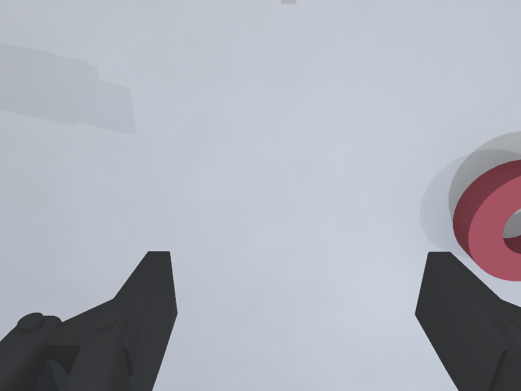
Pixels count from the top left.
Prompt: Give the end-effector-frame move to the spot at [62, 101], all three parts. Answer in mm.
Response: 124 millimetres to the left, 36 millimetres up, 116 millimetres forward

Prompt: Based on the hand-eye camera, up or down to aim at the spot at [289, 124]?
Response: up

Prompt: How far must you still advance to be level with the spot at [338, 207], in mm?
Response: approximately 108 millimetres

Prompt: How far in the gripper's pointing direction does the spot at [289, 124] lie beyond the fingertips, in mm?
Response: approximately 110 millimetres

Prompt: How far do I need to slide sideways to line up with the spot at [338, 207], in mm?
Response: 36 millimetres to the right

